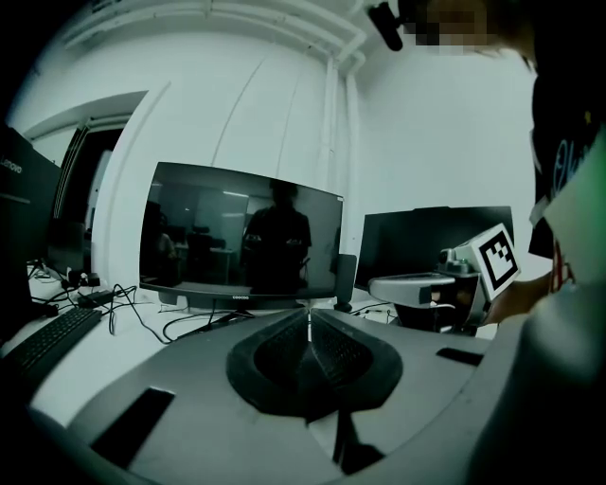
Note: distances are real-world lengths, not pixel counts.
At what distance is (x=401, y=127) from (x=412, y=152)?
0.843 feet

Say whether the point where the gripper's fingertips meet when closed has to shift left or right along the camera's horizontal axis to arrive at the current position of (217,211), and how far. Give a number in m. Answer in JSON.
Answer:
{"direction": "left", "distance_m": 0.248}

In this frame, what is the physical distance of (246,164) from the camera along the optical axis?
22.98 inches

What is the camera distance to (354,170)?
0.761 metres

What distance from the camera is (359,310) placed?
589 millimetres

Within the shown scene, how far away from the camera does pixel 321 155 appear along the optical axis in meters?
0.665

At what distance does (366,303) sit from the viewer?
67.9 centimetres

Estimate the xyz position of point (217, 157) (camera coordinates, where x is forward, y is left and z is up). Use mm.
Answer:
(528, 399, 377)

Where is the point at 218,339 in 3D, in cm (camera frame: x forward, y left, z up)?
(4.9, 3.8, -4.3)

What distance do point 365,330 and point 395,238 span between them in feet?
1.705

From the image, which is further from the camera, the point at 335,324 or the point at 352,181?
the point at 352,181

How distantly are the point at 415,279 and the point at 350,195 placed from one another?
703mm

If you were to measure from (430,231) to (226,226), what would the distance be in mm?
625

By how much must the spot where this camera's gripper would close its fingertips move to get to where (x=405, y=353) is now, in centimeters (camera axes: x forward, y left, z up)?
(-7.1, -2.9, 1.1)

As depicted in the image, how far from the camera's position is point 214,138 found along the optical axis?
51.5 cm

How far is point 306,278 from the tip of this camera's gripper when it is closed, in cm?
34.0

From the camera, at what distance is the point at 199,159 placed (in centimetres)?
49.4

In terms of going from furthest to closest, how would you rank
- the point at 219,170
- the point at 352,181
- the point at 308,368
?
the point at 352,181
the point at 219,170
the point at 308,368

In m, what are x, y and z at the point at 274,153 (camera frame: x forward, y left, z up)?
(0.637, 0.159, 0.436)

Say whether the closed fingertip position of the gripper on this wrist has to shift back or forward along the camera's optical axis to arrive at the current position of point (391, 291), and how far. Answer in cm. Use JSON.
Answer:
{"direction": "forward", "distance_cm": 3.2}

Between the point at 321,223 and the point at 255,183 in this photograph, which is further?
the point at 321,223

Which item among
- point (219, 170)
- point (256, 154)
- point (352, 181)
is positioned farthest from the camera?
point (352, 181)

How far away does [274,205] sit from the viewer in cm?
40.4

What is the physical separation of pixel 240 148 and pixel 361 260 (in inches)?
29.57

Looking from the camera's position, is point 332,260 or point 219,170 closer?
point 219,170

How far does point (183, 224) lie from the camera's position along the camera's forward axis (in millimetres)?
310

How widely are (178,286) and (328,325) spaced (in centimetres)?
42.7
